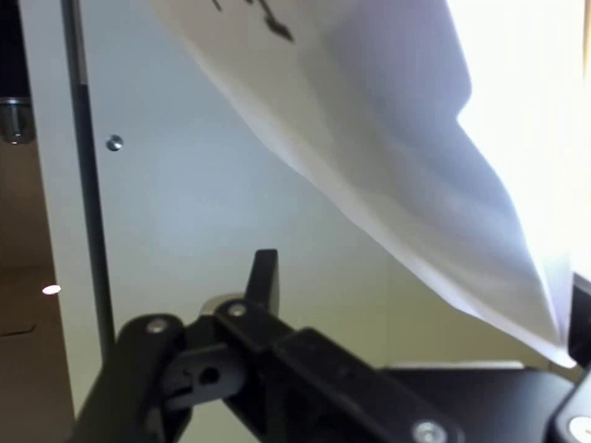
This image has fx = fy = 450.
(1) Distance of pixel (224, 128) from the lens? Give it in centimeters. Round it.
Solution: 180 cm
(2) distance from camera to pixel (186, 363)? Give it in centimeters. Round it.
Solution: 11 cm
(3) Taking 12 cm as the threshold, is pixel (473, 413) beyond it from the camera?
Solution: no
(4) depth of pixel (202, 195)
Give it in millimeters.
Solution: 1823 mm
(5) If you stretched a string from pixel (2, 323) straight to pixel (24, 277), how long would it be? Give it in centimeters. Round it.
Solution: 100 cm
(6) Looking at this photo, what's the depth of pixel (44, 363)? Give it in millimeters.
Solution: 2761 mm
